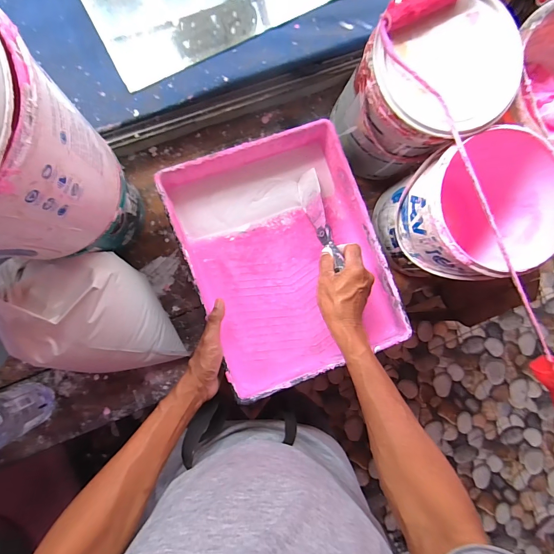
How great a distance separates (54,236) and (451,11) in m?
0.51

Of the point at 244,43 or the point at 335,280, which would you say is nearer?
the point at 335,280

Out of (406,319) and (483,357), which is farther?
(483,357)

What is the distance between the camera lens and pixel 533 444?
1436mm

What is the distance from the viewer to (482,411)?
1406 millimetres

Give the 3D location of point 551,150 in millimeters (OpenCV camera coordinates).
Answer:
(339, -156, 431)

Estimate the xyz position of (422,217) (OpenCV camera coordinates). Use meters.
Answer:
(0.186, -0.076, 0.439)

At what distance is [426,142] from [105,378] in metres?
0.59

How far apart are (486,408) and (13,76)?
1.72 metres

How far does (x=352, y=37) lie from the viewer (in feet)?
1.73

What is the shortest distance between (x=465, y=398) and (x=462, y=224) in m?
1.10

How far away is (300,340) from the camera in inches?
19.67

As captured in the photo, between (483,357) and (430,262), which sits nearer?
(430,262)

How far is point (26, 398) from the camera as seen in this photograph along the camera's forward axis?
0.45 m

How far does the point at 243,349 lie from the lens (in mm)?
489

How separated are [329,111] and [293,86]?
0.09 m

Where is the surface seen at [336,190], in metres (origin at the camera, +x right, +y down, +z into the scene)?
(0.096, -0.142, 0.555)

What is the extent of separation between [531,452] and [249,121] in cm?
174.9

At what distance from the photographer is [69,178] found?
27.4 centimetres

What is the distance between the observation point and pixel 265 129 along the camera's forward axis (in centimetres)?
57.8

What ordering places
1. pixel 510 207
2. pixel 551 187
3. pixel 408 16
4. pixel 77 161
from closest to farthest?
1. pixel 77 161
2. pixel 408 16
3. pixel 551 187
4. pixel 510 207

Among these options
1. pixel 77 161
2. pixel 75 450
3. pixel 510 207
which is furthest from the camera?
pixel 75 450

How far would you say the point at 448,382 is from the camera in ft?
4.61
